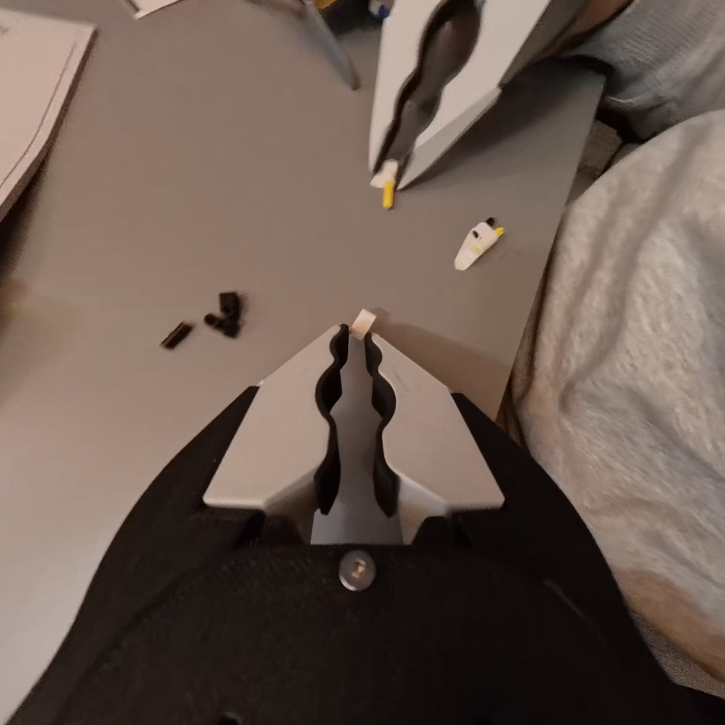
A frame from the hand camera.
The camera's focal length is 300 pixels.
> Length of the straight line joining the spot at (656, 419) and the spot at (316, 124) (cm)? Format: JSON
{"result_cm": 25.5}
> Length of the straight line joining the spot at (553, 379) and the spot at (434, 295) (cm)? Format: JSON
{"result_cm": 9.0}
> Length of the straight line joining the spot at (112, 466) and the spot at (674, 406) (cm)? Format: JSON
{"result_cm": 25.5}
